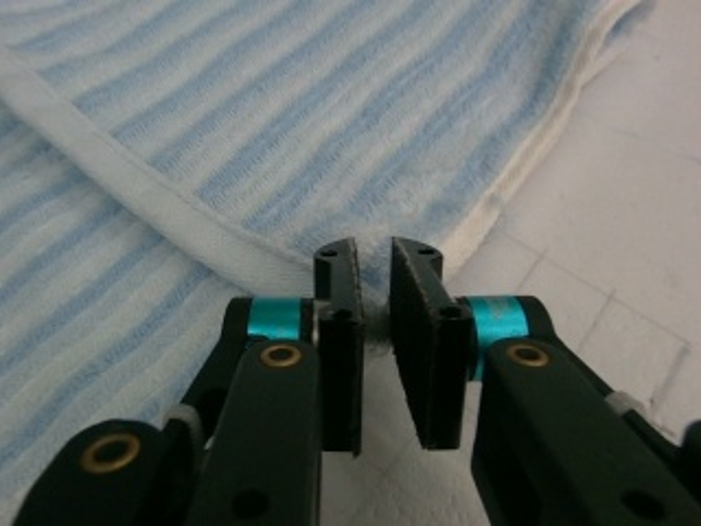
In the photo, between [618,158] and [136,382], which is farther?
[618,158]

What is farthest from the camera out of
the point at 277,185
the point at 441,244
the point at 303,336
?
the point at 277,185

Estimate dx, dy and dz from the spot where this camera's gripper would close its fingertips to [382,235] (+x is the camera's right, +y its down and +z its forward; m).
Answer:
(0.006, -0.014, 0.018)

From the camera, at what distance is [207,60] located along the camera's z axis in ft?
0.567

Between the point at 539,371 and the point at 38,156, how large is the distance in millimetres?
153

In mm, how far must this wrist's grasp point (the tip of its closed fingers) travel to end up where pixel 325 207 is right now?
36

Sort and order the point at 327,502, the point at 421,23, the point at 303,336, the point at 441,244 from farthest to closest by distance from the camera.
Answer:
the point at 421,23 > the point at 441,244 > the point at 327,502 > the point at 303,336

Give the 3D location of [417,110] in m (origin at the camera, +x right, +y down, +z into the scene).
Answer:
(0.022, -0.051, 0.161)

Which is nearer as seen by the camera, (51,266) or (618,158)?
(51,266)

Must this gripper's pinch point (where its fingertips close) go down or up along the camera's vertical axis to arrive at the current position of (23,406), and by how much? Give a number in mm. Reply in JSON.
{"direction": "down", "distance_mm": 27}

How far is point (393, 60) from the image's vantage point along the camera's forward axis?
0.175 metres

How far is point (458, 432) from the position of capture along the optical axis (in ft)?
0.260

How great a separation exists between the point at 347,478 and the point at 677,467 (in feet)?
0.210

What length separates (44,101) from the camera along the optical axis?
149mm

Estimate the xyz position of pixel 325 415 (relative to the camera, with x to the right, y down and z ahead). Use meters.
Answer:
(-0.004, 0.025, 0.078)

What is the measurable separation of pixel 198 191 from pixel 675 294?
0.134 metres

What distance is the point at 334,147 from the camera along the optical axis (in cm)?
15.1

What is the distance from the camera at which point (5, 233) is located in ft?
0.424

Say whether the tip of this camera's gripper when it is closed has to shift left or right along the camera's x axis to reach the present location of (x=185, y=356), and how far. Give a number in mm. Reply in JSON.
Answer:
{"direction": "left", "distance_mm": 42}

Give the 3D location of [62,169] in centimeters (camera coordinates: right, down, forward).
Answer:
(-8.8, -2.8, 14.0)

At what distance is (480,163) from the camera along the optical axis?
149mm

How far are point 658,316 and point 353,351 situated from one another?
9.2 centimetres

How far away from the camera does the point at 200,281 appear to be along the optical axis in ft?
0.384

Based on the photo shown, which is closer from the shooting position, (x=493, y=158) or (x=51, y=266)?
(x=51, y=266)

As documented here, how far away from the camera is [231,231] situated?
11.7cm

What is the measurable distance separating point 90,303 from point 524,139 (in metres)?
0.137

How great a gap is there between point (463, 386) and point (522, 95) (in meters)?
0.125
